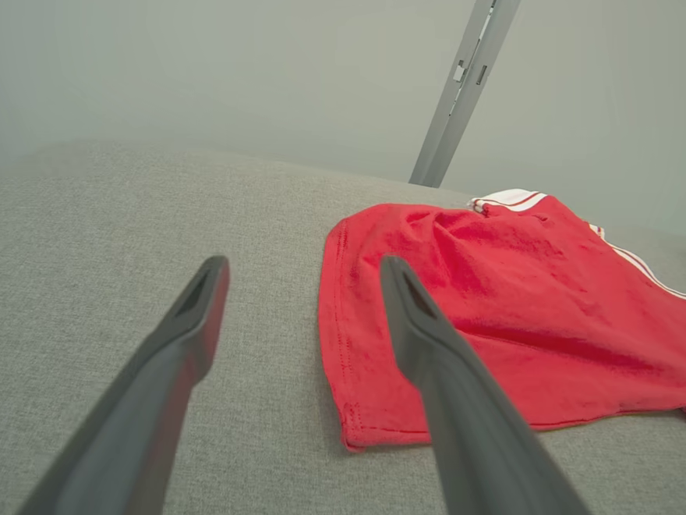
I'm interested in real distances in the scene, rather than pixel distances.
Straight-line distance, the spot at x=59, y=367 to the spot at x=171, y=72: 64.1 cm.
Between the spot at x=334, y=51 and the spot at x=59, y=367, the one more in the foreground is the spot at x=59, y=367.
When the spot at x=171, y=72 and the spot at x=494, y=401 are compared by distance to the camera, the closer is the spot at x=494, y=401.
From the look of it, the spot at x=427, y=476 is 21.9 cm from the camera.
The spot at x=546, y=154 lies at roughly 85.5 cm from the camera.
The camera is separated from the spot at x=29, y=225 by 27.8 cm.
